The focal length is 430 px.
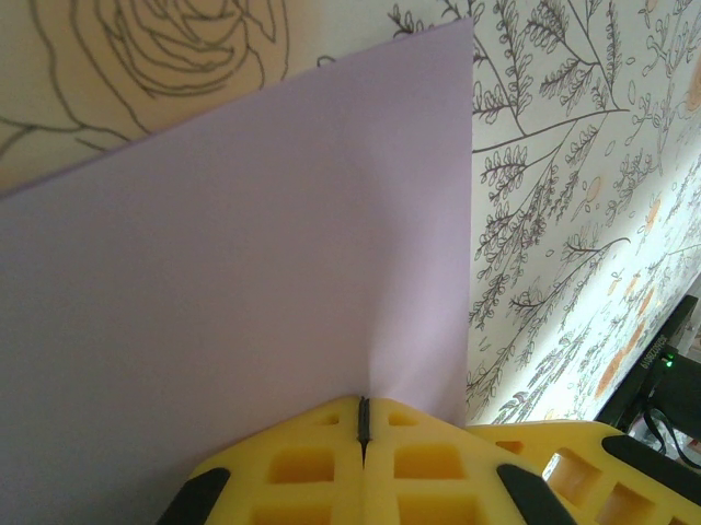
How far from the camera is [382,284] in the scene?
0.083 metres

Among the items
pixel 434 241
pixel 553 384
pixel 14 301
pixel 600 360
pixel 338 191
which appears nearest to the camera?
pixel 14 301

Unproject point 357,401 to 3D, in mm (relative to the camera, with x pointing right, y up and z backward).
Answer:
(1, -28, -87)

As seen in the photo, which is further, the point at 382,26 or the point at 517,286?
the point at 517,286

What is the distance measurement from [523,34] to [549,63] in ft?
0.049

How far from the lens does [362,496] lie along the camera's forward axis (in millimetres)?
57

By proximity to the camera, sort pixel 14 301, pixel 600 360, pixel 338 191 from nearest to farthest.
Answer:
pixel 14 301, pixel 338 191, pixel 600 360

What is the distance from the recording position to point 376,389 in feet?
0.313

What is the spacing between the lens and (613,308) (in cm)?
22.9

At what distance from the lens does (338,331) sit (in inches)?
3.12

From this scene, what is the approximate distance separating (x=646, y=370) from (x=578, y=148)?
33.8 centimetres

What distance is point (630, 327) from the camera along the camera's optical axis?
284 mm

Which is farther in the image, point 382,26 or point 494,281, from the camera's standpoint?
point 494,281

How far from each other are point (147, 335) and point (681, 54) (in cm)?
19.1

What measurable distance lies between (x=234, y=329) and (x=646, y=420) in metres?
0.433

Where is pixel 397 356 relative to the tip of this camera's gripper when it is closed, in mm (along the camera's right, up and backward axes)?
(8, 14, -2)

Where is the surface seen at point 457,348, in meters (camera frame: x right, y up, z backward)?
(0.028, -0.023, -0.114)

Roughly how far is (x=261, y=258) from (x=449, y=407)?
0.285 feet

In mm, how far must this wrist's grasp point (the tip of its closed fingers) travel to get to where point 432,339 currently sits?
25

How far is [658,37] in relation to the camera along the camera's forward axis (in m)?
0.131

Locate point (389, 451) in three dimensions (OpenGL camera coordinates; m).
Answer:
(0.006, -0.030, -0.069)

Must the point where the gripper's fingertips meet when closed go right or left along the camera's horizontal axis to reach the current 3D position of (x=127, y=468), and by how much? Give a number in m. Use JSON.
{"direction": "left", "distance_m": 0.034}

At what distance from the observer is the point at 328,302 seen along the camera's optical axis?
0.074 m

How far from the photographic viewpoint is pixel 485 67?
0.263ft

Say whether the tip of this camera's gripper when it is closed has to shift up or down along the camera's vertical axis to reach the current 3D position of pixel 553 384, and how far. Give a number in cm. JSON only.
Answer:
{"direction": "down", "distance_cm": 2.4}

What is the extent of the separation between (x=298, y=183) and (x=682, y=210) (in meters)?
0.286
